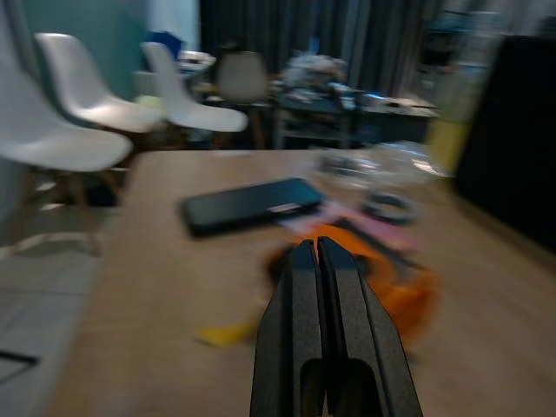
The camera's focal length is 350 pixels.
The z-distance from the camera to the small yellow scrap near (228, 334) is 9.7 inches.
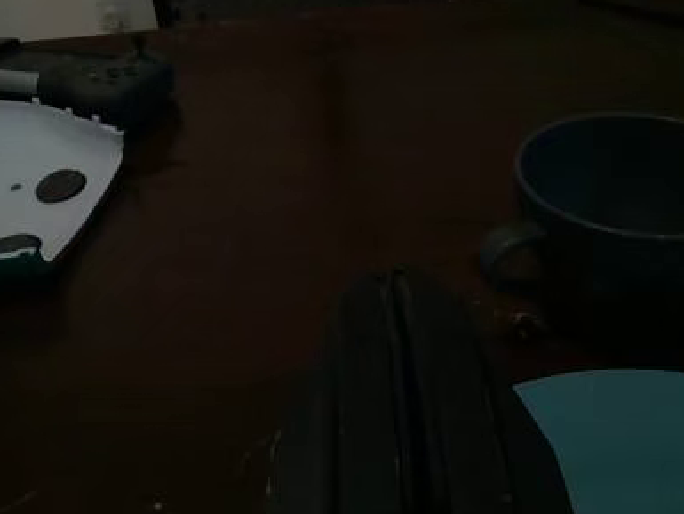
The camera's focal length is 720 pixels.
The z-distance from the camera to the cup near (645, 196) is 12.8 inches.
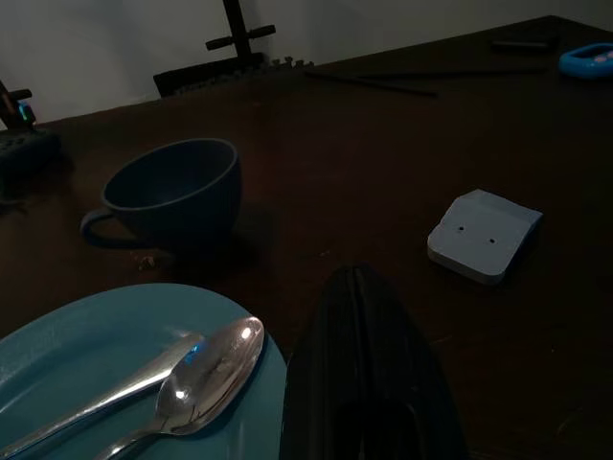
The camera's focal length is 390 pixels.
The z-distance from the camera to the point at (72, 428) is 7.6 inches.
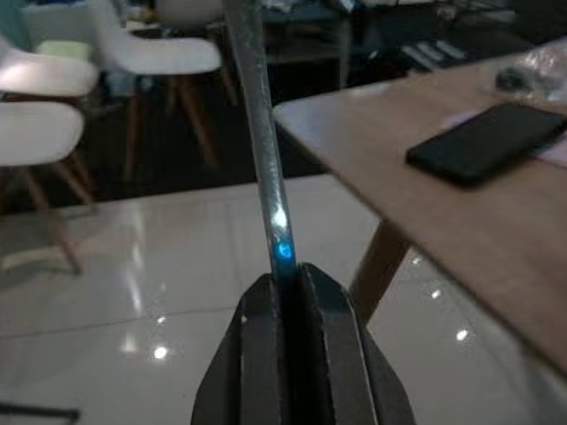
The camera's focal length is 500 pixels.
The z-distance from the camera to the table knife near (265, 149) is 3.9 inches.
